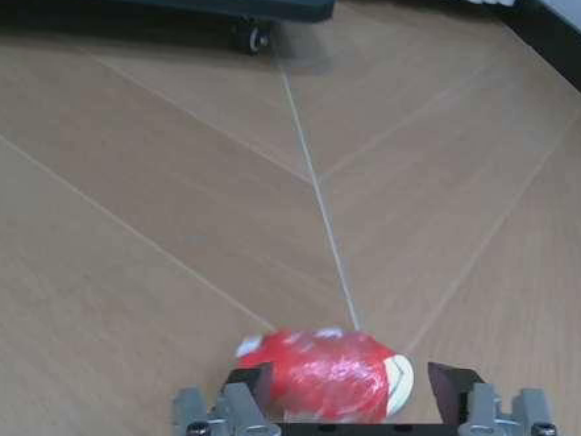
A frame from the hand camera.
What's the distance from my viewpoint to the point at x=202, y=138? Estimated at 454mm.
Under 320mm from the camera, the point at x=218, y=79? nope
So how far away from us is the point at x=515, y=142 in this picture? Somewhere near 559mm.
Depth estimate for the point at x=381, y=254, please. Approximately 377mm.
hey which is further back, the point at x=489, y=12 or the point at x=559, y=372 I think the point at x=489, y=12.
